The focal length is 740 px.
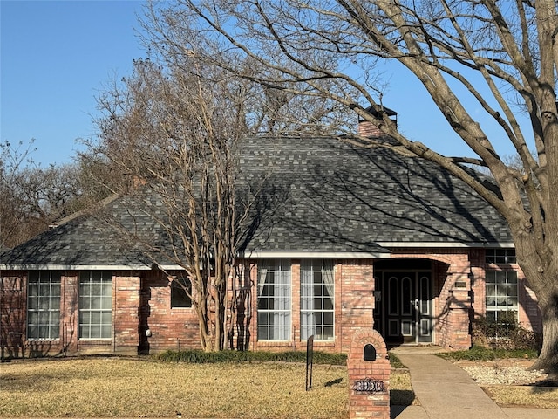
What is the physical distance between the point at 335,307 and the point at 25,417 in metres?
9.86

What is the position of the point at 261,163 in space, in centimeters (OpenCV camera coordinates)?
(-55, -142, 2306)

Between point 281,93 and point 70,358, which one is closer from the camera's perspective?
point 70,358

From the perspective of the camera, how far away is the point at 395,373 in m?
15.8

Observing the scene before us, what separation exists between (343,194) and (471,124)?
6933 mm

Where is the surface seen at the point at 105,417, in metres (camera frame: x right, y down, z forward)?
(-2.56, 3.07, 10.98)

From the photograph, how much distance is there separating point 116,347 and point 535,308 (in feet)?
37.1

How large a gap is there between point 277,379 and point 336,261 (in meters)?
5.37

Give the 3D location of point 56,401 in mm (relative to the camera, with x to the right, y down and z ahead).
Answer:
(-3604, 3110, 12047)

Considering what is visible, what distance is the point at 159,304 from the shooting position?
19.8 m

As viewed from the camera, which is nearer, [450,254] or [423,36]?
[423,36]

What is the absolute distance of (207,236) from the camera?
18859 mm

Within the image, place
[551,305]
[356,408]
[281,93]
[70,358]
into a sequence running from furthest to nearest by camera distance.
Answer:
[281,93] > [70,358] > [551,305] > [356,408]

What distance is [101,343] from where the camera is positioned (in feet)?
64.6

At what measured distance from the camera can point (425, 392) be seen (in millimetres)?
13422

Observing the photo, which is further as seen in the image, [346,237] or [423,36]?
[346,237]

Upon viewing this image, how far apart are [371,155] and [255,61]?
254 inches

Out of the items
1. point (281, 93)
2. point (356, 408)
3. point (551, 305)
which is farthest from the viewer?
point (281, 93)

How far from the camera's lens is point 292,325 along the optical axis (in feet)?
64.0

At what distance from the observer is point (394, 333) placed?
72.2 ft

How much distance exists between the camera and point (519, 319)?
2030 cm

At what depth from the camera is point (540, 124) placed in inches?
627

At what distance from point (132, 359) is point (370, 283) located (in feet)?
20.6
